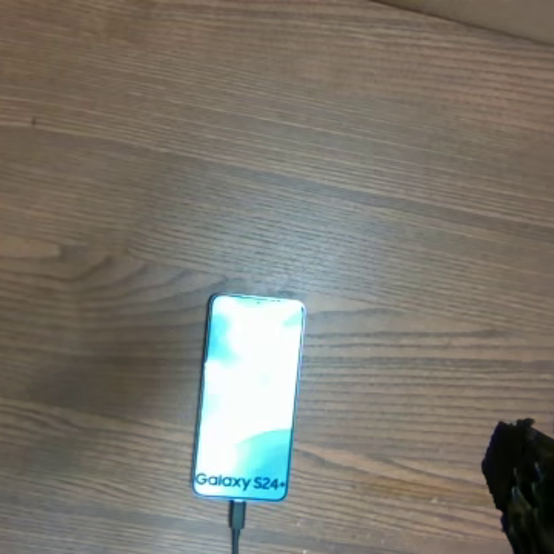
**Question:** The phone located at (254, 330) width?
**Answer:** 0.074 m

